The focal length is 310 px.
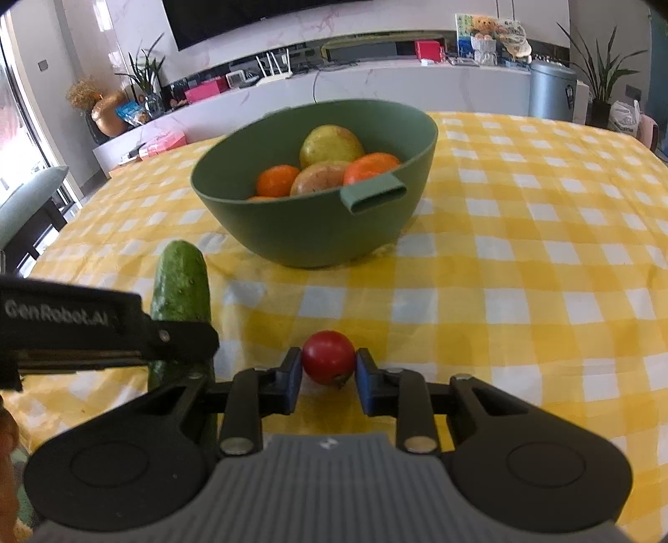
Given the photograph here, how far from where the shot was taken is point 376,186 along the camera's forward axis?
0.15 m

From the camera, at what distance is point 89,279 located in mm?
302

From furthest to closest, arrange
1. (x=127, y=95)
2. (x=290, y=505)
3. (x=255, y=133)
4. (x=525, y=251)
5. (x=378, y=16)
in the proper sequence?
1. (x=127, y=95)
2. (x=378, y=16)
3. (x=255, y=133)
4. (x=525, y=251)
5. (x=290, y=505)

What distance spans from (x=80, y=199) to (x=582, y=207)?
299.7 centimetres

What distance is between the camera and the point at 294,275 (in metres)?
0.24

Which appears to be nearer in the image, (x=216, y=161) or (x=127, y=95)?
(x=216, y=161)

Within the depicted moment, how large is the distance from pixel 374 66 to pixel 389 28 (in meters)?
0.31

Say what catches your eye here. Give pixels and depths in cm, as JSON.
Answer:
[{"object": "checked cloth", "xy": [522, 272], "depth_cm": 19.7}, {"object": "tomato", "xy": [329, 356], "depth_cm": 13.7}]

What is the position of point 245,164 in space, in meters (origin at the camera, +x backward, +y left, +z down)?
(-0.285, 0.082, -0.114)

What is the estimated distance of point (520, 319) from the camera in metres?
0.17

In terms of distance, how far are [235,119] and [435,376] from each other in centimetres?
187.4

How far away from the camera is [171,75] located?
163.5 centimetres

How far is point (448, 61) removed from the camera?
1273mm

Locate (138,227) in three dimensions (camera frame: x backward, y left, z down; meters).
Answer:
(-0.356, 0.253, -0.071)

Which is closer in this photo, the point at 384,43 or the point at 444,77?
the point at 444,77

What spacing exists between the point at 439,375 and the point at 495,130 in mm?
383

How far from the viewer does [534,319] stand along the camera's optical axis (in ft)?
0.56

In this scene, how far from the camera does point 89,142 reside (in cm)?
190.9
